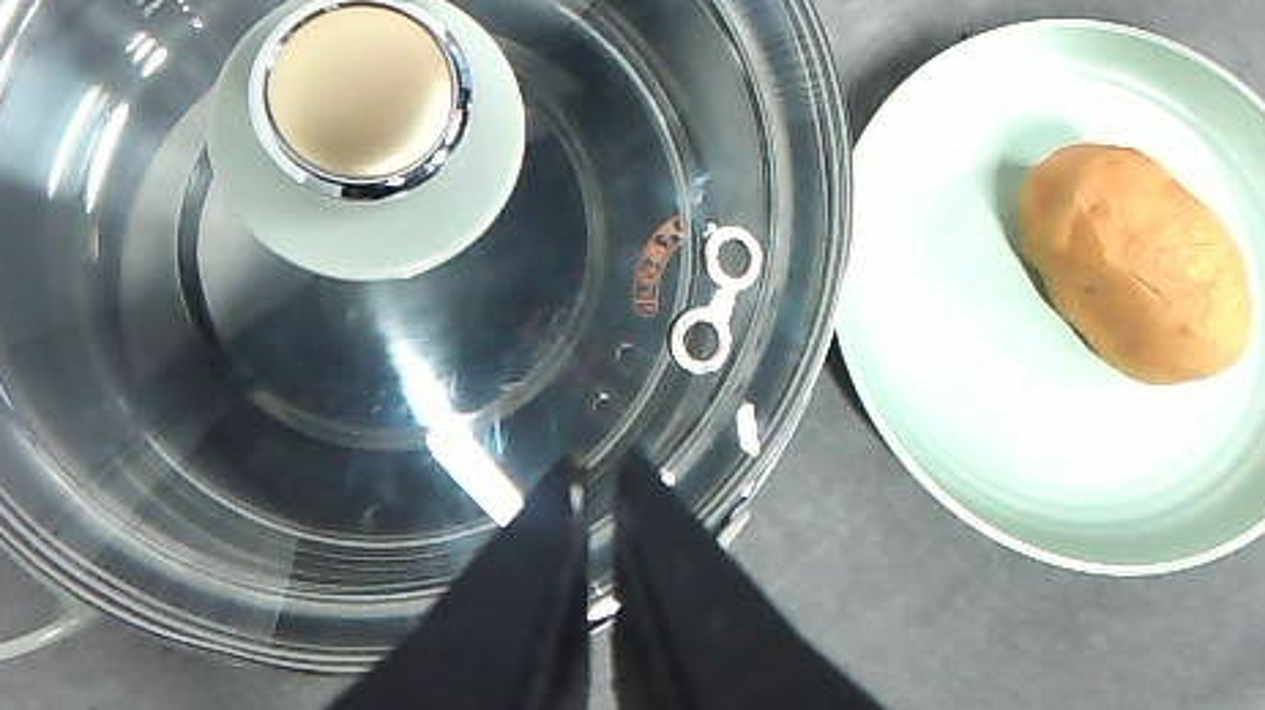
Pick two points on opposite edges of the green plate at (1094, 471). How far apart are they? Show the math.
Actual size ≈ 20.5 cm
Edge pixels: (1076, 567), (1131, 29)
Apparent size = √((1131 − 1076)² + (567 − 29)²) = 541 px
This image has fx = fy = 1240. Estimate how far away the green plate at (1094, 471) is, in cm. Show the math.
Depth = focal length × actual size / apparent size = 1240 × 20.5 / 541 = 47.0 cm
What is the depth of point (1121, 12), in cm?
51.4
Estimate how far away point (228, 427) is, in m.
0.37
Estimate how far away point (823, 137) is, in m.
0.33
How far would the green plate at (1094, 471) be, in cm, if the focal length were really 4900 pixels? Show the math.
Depth = focal length × actual size / apparent size = 4900 × 20.5 / 541 = 185.7 cm
